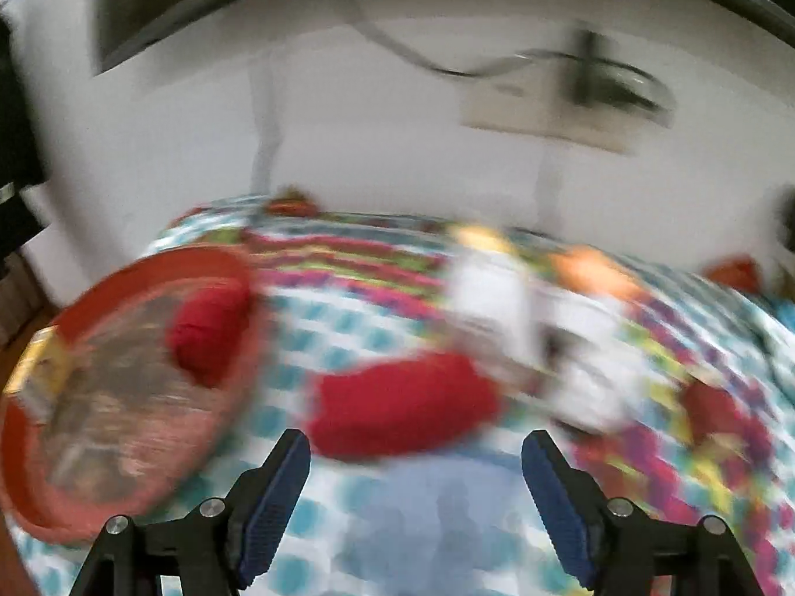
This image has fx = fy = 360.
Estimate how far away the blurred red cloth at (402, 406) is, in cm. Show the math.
Actual size ≈ 5.5 cm
Opposite edges: (391, 360), (413, 453)
Size in pixels = √((413 − 391)² + (453 − 360)²) = 96 px
Distance from the camera = focal length × actual size ÷ size in pixels = 360 × 5.5 ÷ 96 = 20.6 cm
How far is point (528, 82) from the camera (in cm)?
24.3
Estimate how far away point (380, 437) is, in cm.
19.2
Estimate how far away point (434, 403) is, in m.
0.19
